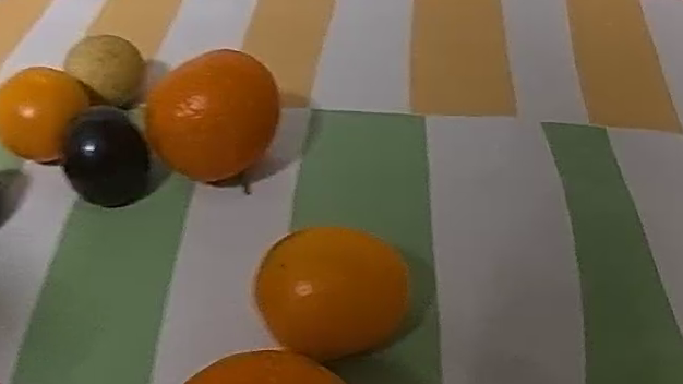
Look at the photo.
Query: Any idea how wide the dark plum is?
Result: In reality, the dark plum is 25 millimetres wide.
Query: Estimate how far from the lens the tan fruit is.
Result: Relative to the camera, the tan fruit sits at a depth of 216 millimetres.
